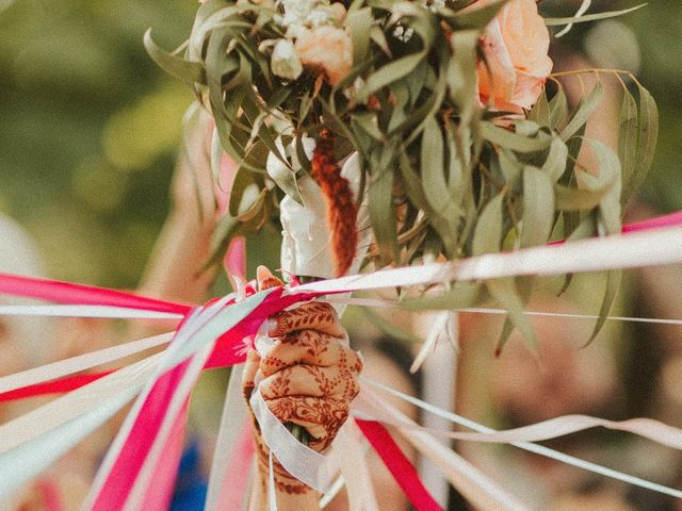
Estimate the camera's range to pixel 591,258.
It's 977 mm away.
From the camera, how far is the green leaf at 644,142?
1178 mm or so.
Depth reading at pixel 311,55?
I'd estimate 1076 mm.
Tell me the distance from the camera to the white fabric wrap at 315,228.
Roughly 1197 mm.
Range to pixel 312,415?
About 1151 mm.
